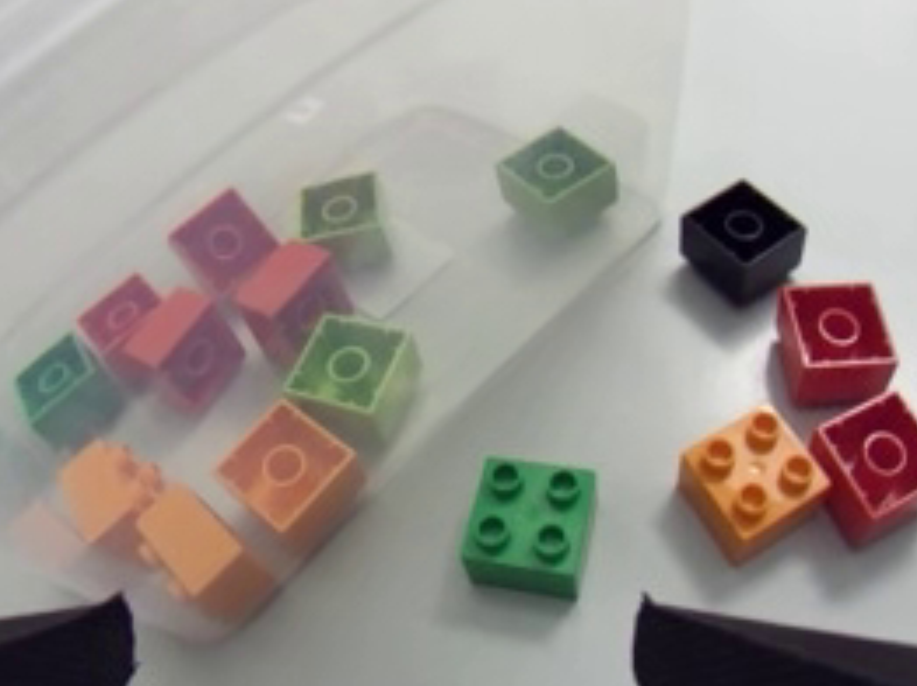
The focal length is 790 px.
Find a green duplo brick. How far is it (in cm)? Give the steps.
Location: (526, 533)
Endpoints: (517, 586), (538, 462)
Apparent size = √((538 − 517)² + (586 − 462)²) = 126 px
Actual size ≈ 3.4 cm
Depth = focal length × actual size ÷ apparent size = 790 × 3.4 ÷ 126 = 21.3 cm
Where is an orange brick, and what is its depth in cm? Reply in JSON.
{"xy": [750, 481], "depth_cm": 19.2}
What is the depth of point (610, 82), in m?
0.20
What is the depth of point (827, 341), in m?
0.21
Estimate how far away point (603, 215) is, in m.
0.24
